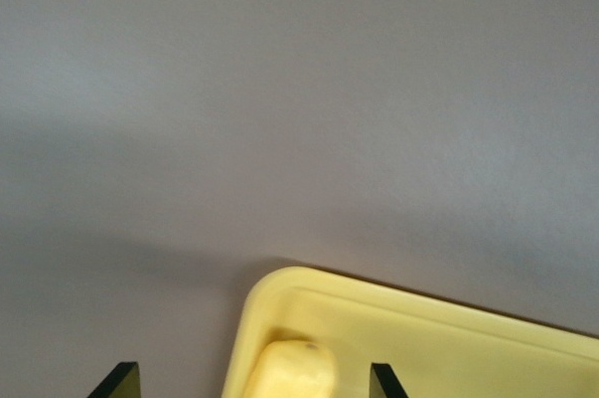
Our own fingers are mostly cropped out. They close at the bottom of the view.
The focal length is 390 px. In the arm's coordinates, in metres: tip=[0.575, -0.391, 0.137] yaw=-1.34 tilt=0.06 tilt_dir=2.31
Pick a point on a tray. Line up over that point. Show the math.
Tray: at (503, 373)
Going straight down, the gripper lands at: (275, 302)
Error right in the image ≈ 0.180 m
Error up in the image ≈ -0.062 m
Image right, in the arm's axes = (cos(yaw), sin(yaw)) = (cos(-1.34), sin(-1.34)) = (0.229, -0.973)
Image up, in the arm's axes = (-sin(yaw), cos(yaw)) = (0.973, 0.229)
Move = error right × image right + error up × image up = 0.180 × (0.229, -0.973) + (-0.062) × (0.973, 0.229) = (-0.019, -0.189) m
Goal = tip + move = (0.575, -0.391) + (-0.019, -0.189) = (0.556, -0.580) m
Distance to move = √((-0.019)² + (-0.189)²) = 0.190 m
Lined up already (within 0.02 m)? 0.190 ≥ 0.02, so no
